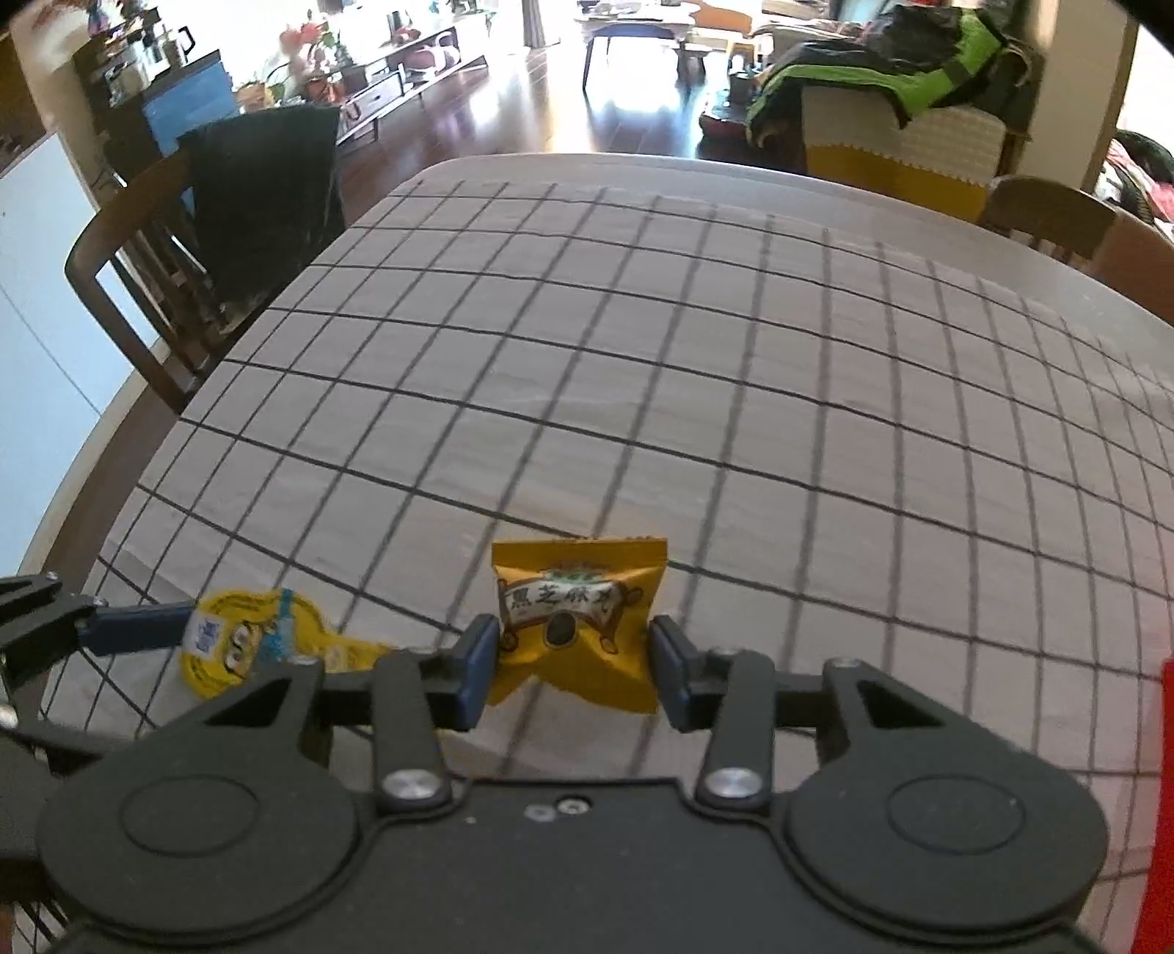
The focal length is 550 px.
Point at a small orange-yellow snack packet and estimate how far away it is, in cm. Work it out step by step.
Position in the image: (577, 601)
Opposite edges: (577, 694), (579, 539)
Size in the image = √((579 - 577)² + (694 - 539)²) = 155 px
True size ≈ 4.1 cm
Depth = focal length · true size / size in the image = 550 · 4.1 / 155 = 14.5 cm
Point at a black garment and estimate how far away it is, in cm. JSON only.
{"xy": [266, 194], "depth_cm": 72.1}
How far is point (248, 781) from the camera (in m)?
0.050
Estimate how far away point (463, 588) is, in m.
0.197
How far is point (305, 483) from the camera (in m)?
0.228
